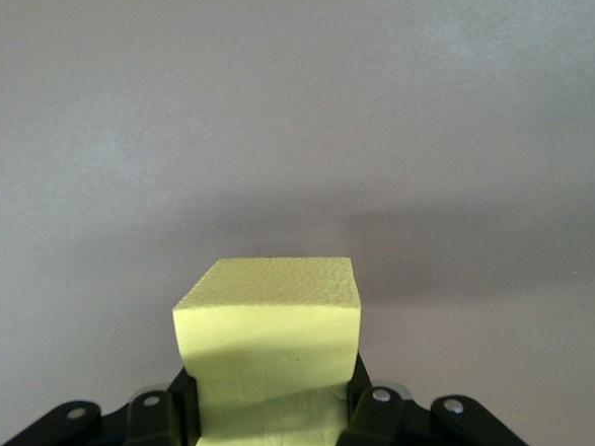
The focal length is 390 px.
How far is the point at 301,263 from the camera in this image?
16.3 cm

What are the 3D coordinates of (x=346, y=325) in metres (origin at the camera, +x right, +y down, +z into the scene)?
(0.014, 0.030, 0.116)

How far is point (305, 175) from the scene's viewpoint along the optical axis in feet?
0.85

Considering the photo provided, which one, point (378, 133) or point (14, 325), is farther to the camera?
point (14, 325)

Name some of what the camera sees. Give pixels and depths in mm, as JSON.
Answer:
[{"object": "table", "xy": [301, 103], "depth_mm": 247}, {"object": "yellow block", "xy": [271, 342], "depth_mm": 118}]

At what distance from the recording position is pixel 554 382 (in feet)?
0.85

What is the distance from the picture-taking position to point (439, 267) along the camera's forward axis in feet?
0.84

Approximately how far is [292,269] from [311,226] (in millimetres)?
113

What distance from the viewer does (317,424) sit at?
124 mm

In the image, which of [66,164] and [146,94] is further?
[66,164]

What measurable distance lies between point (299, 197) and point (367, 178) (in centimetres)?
4.6

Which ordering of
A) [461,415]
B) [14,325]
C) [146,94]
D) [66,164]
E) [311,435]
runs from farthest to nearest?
1. [14,325]
2. [66,164]
3. [146,94]
4. [311,435]
5. [461,415]

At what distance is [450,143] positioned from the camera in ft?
0.77

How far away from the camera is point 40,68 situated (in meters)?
0.28

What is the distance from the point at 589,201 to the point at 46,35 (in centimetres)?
36.8

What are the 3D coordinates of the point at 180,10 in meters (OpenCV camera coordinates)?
(-0.074, -0.135, 0.247)

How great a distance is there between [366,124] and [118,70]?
0.17m

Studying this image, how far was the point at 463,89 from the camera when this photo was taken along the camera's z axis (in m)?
0.23
